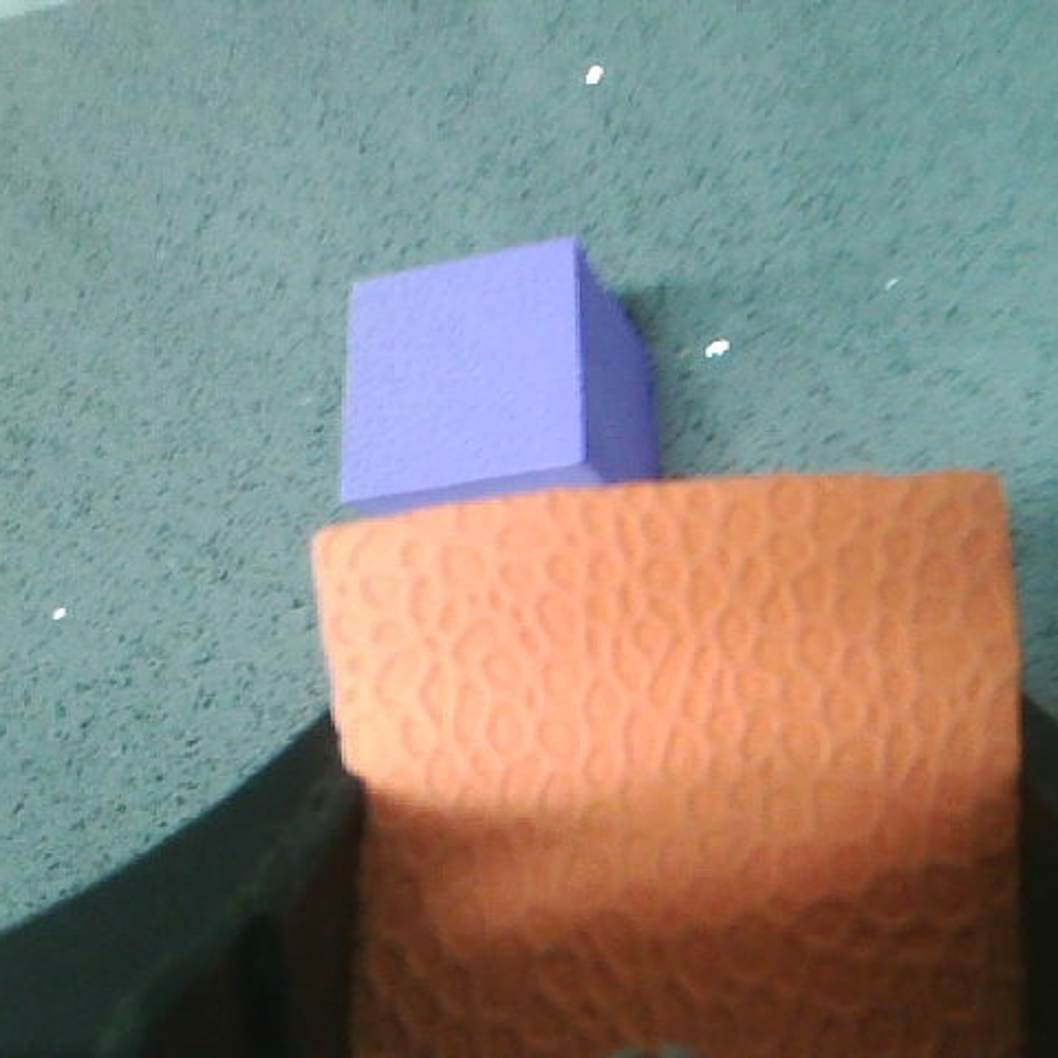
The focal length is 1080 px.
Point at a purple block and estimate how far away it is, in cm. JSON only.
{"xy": [490, 378], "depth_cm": 25.0}
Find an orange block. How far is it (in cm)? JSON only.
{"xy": [664, 662], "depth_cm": 8.9}
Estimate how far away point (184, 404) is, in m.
0.35
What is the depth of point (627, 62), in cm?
35.2
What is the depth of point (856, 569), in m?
0.09
